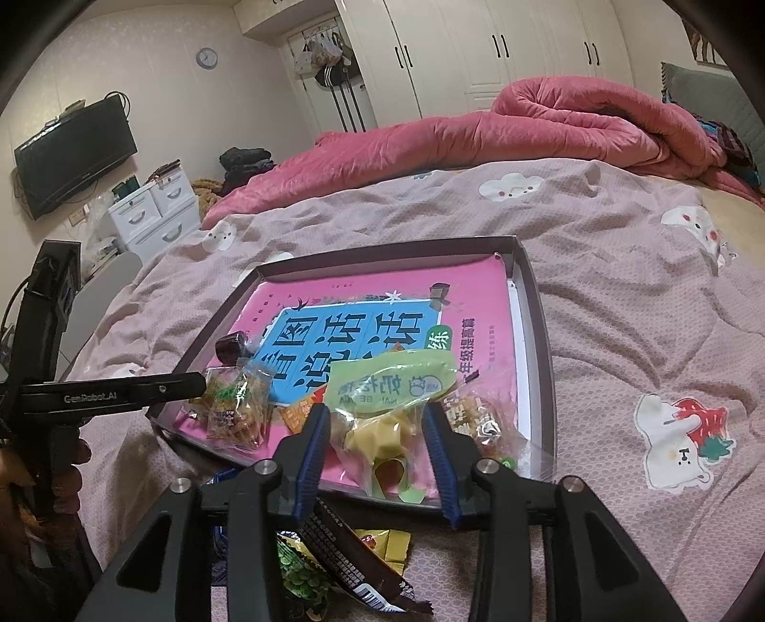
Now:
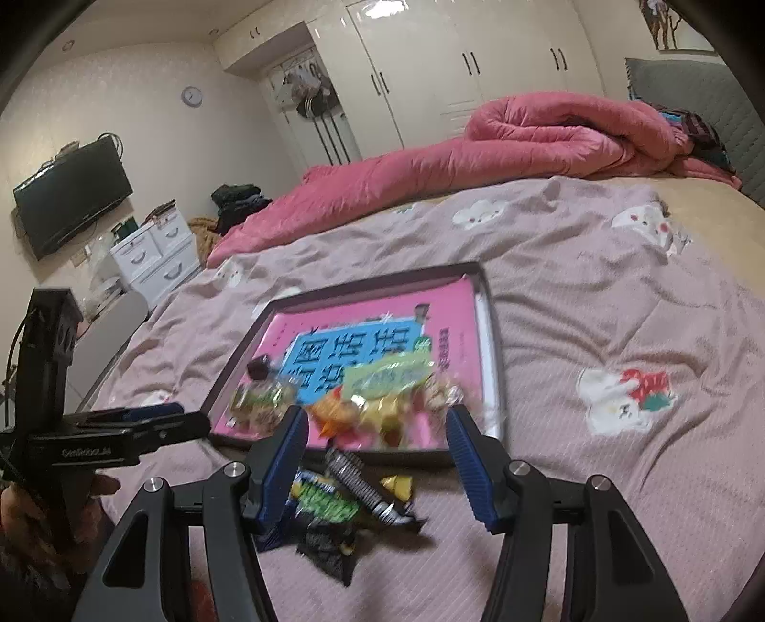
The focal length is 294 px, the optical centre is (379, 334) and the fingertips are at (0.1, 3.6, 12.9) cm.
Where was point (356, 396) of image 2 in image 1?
[344, 407]
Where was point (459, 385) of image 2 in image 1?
[495, 412]
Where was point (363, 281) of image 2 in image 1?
[368, 248]
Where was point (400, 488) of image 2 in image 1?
[394, 549]
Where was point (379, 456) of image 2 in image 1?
[368, 503]
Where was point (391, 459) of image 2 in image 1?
[384, 508]
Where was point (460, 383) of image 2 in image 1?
[491, 406]
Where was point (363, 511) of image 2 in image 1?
[338, 587]
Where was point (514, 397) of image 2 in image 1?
[559, 427]
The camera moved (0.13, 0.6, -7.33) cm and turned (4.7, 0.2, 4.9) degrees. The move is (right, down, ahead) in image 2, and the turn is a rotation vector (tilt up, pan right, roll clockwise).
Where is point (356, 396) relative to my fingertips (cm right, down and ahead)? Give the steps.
Match in image 1: (344, 407)
Lens distortion: small
Without the rotation = (344, 407) rotated by (-4.7, -0.2, -4.9) degrees = (350, 436)
Disparity in y = 436 - 396 = 40 px
Pixels from centre = 436 - 334 = 102 px
Depth = (focal length × move down - pixels from centre × move ahead) / disparity = (294 × 0.6 - 102 × (-7.33)) / 40 = (176.4 - (-747.66)) / 40 = 924.06 / 40 = 23.1 cm
Right of the camera = (x - centre x) × depth / focal length = (356 - 379) × 23.1 / 294 = -1.8 cm
Down from the camera = (y - centre y) × depth / focal length = (396 - 334) × 23.1 / 294 = 4.9 cm
Offset = (right, down, depth) - fingertips = (-1.8, 4.9, 23.1) - (0.1, 3.6, 12.9) = (-1.9, 1.3, 10.2) cm
Between the fingers? no
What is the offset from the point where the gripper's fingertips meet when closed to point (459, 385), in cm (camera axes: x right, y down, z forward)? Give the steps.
Match in image 1: (495, 412)
Lens distortion: too large to triangulate
Depth ≈ 19.3 cm
Right of the camera ≈ 5.4 cm
Down from the camera ≈ 3.5 cm
Offset = (right, down, depth) - fingertips = (5.4, 3.5, 19.3) - (0.1, 3.6, 12.9) = (5.3, -0.1, 6.4) cm
Between the fingers? no
